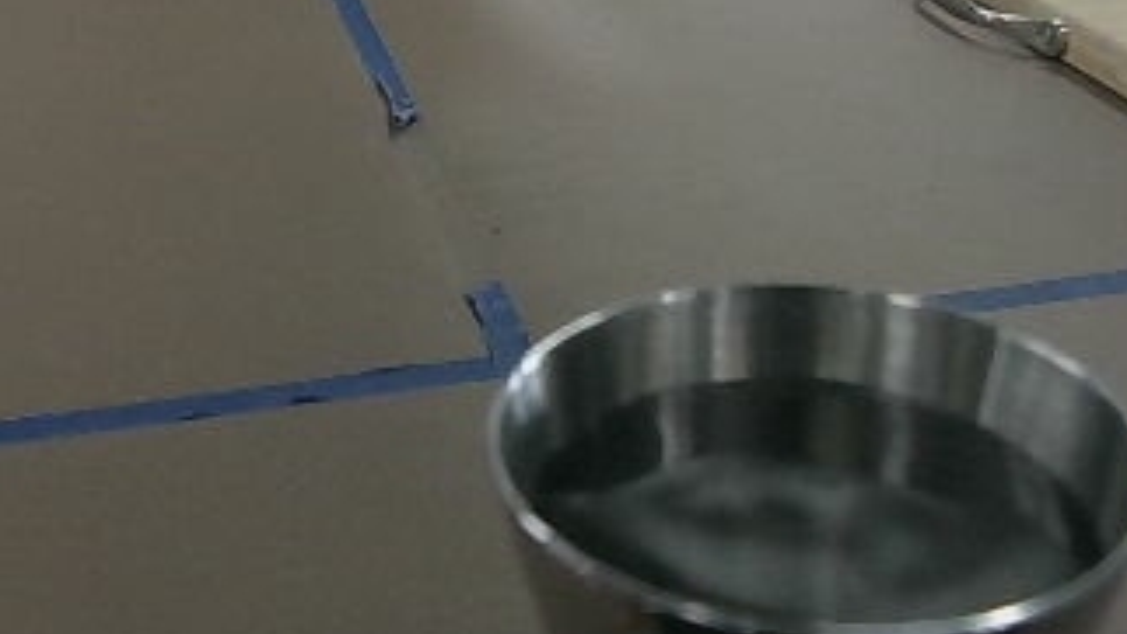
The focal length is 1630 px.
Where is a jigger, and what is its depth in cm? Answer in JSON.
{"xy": [834, 527], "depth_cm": 18.2}
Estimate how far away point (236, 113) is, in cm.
51.9
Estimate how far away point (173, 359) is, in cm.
36.9
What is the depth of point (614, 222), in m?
0.44
